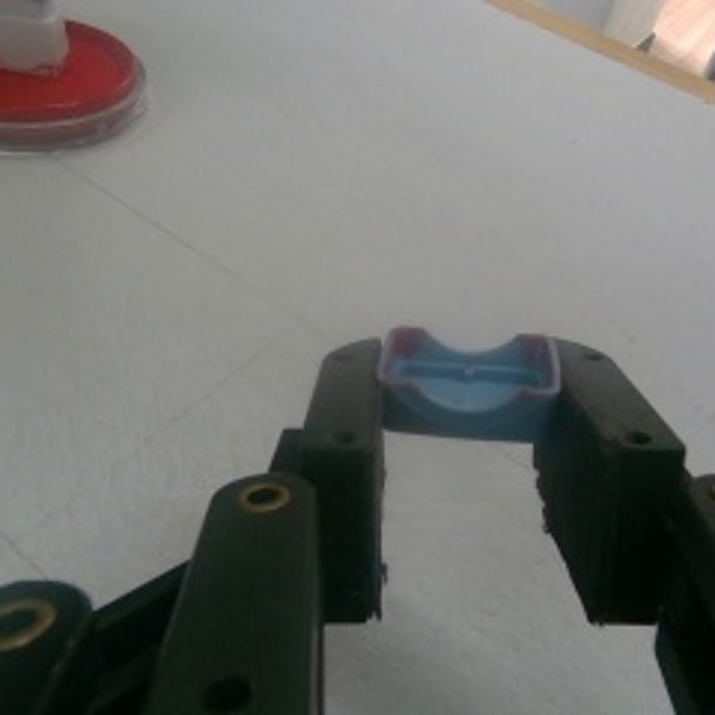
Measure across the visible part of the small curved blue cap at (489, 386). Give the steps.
Physical span: about 2.2 cm
Opposite edges: (378, 381), (557, 390)
Span in pixels = sqrt((557 - 378)^2 + (390 - 381)^2) = 179 px
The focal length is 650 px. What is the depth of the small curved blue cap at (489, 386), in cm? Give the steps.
Depth = focal length * physical span / span in pixels = 650 * 2.2 / 179 = 8.0 cm
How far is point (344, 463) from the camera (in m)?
0.066
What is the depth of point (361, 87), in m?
0.298
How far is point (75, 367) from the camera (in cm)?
16.6
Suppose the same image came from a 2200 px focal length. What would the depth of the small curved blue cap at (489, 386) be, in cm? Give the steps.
Depth = focal length * physical span / span in pixels = 2200 * 2.2 / 179 = 27.0 cm
